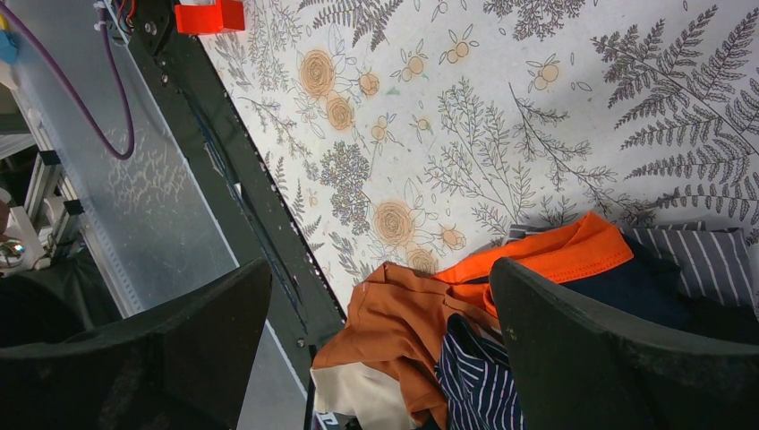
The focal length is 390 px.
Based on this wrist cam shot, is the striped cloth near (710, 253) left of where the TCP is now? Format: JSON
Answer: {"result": false}
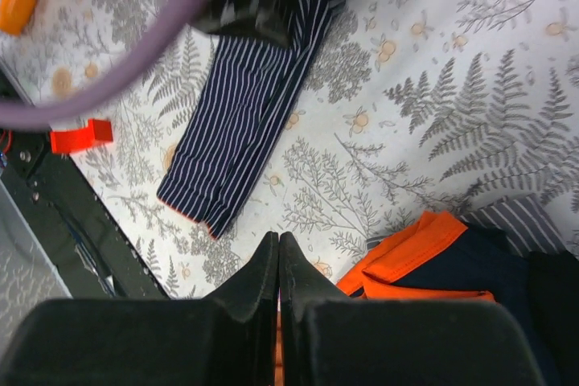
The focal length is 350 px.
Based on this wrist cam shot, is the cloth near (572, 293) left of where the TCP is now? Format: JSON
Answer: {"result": false}
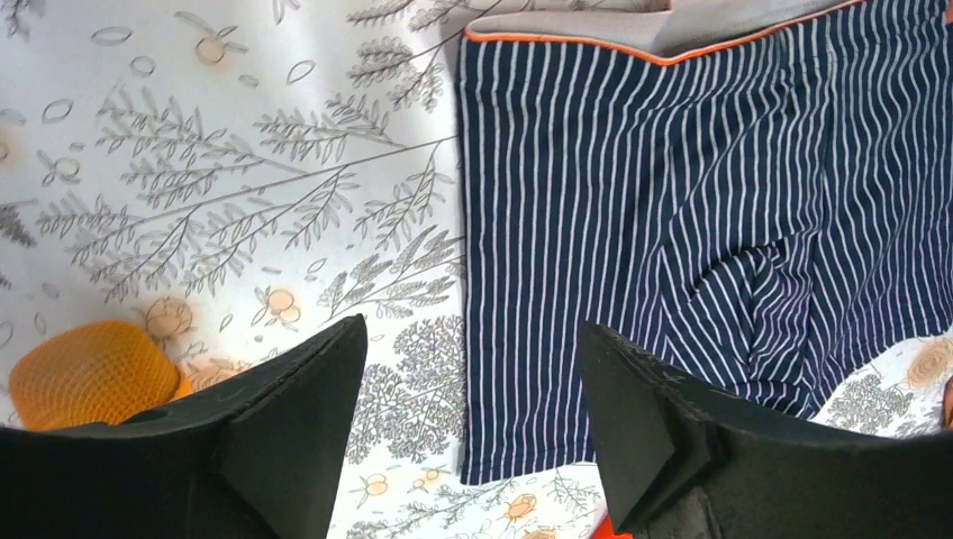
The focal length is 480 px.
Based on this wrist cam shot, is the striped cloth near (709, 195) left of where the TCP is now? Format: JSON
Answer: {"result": false}
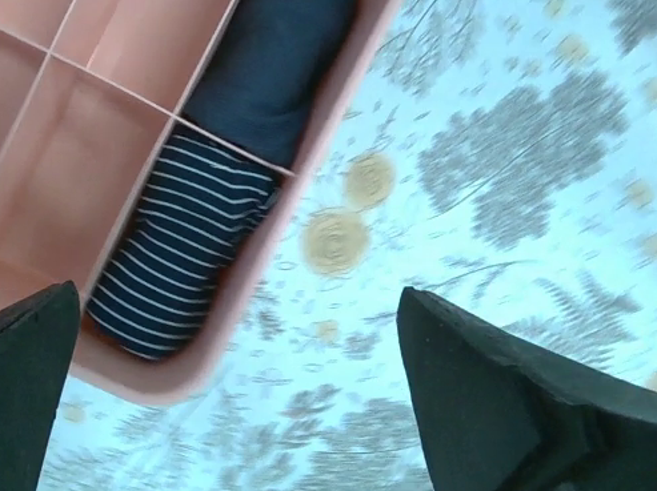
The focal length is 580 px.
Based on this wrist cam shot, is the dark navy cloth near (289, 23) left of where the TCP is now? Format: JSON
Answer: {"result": false}
